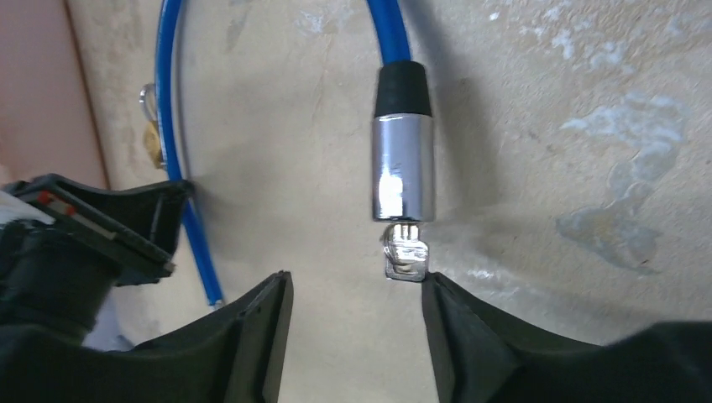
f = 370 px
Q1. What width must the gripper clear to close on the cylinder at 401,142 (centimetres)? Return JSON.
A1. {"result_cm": 2.3}

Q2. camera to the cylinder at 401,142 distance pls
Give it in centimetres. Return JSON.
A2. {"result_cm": 13.3}

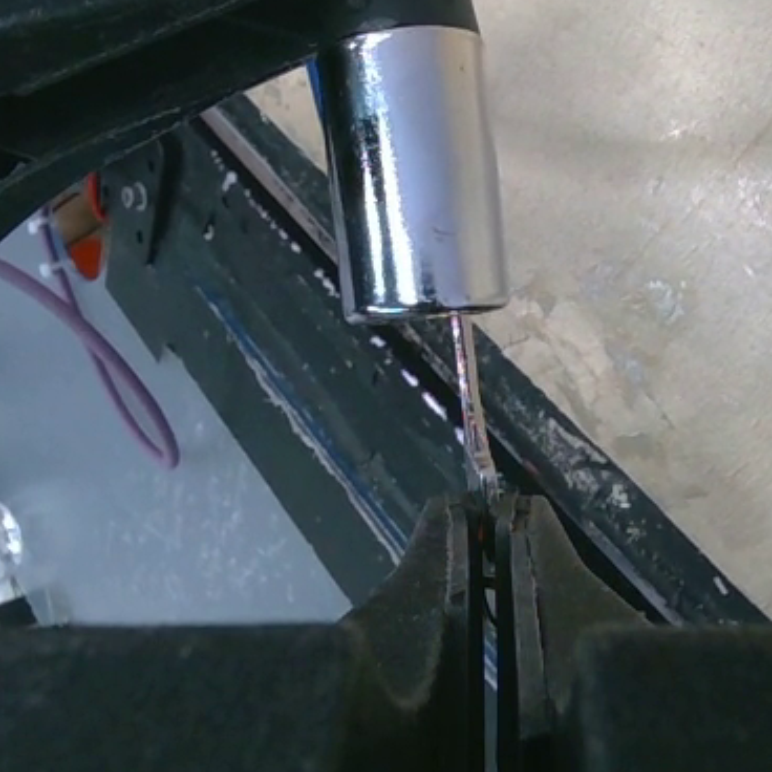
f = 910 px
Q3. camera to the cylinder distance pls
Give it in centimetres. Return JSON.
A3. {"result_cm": 12.5}

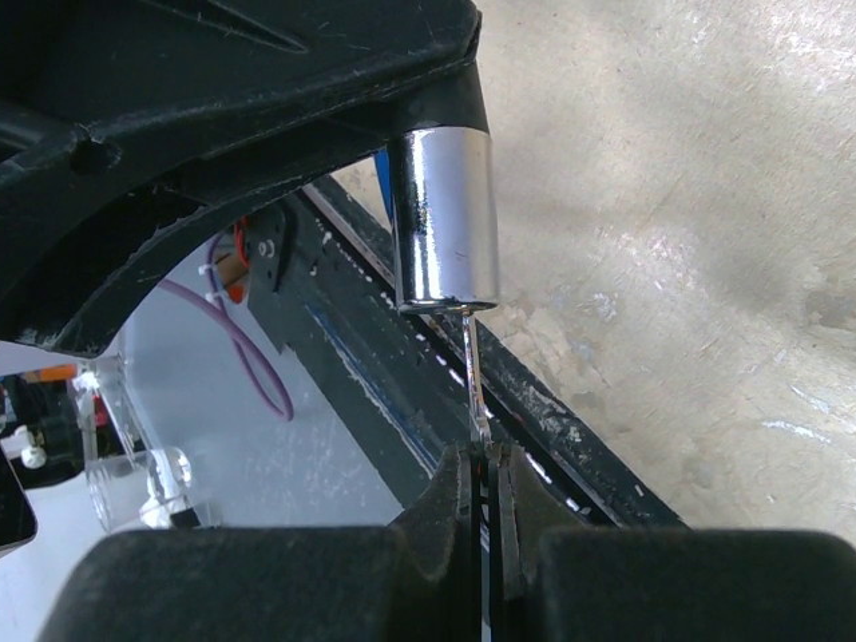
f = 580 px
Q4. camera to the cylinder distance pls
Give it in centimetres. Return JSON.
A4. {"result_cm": 12.8}

